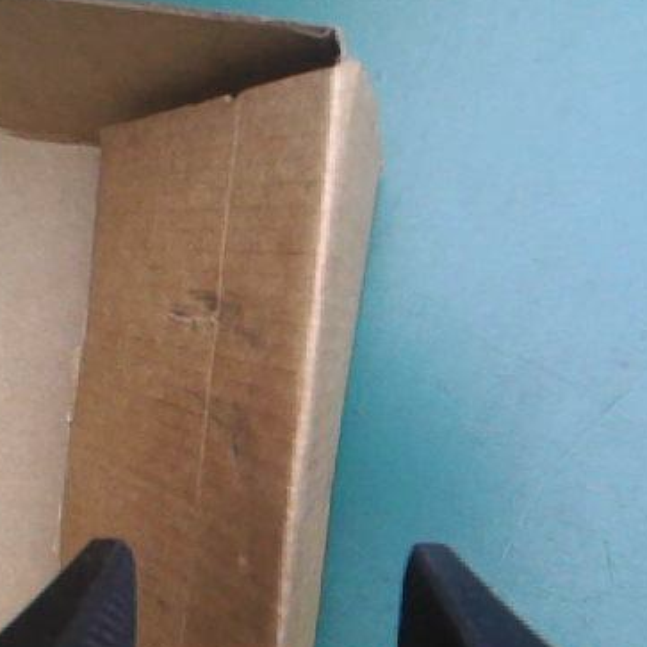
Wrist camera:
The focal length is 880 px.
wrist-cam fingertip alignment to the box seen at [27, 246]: left by 0.074 m; up by 0.013 m
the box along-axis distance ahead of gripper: 0.170 m
